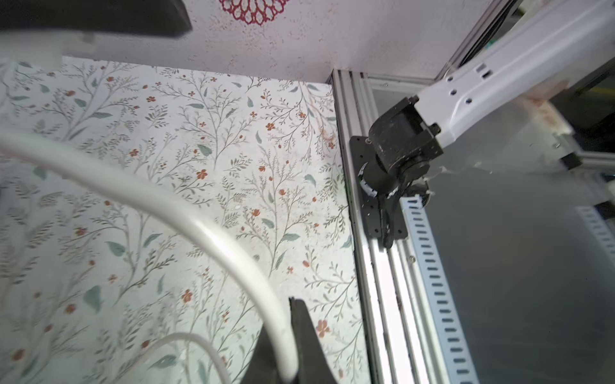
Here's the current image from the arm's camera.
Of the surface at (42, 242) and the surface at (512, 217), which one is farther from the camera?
surface at (512, 217)
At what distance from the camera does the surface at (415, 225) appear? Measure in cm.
36.9
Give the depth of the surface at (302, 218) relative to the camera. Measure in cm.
35.3
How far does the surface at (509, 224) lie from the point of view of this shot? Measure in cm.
39.6
